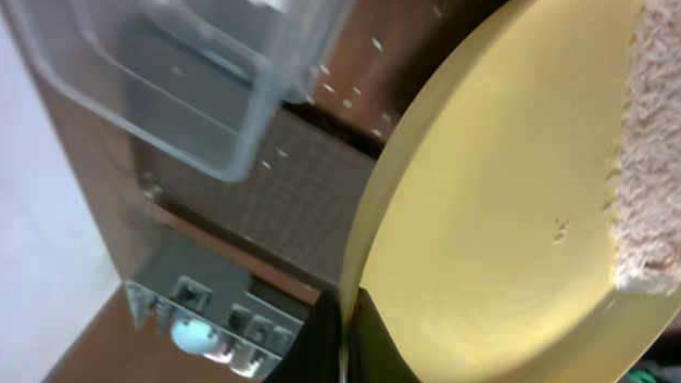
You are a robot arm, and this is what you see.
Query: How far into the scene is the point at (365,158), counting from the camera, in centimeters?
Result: 30.8 cm.
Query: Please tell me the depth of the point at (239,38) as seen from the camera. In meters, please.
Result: 0.259 m.
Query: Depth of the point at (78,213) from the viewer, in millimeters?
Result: 642 mm.
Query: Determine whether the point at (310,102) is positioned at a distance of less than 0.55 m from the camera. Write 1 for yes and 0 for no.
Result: 1
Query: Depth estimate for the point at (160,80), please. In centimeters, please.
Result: 23.9 cm.
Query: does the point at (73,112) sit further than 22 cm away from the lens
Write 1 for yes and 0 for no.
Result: 1
